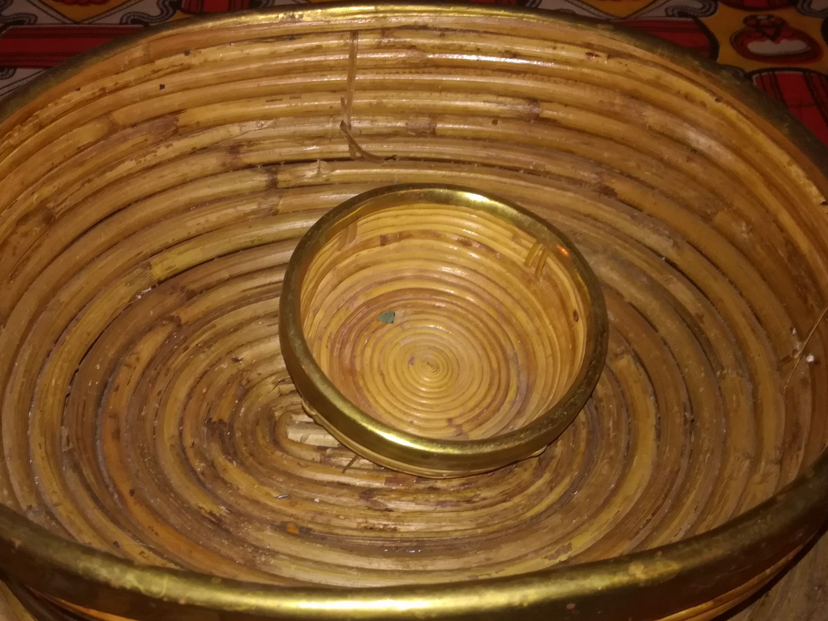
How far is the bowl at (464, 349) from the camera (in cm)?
43.9
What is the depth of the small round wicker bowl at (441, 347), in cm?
43.9
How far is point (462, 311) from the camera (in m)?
0.41
